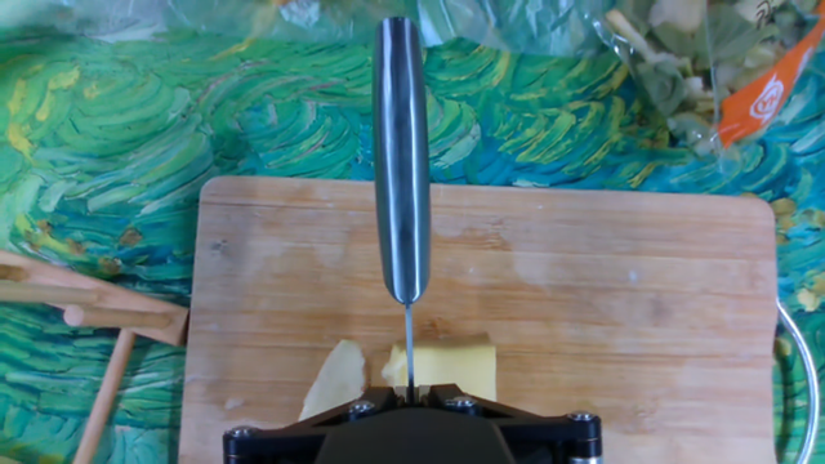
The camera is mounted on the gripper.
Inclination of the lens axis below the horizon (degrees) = 82
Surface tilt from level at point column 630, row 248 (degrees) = 2
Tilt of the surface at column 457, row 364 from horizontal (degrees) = 5
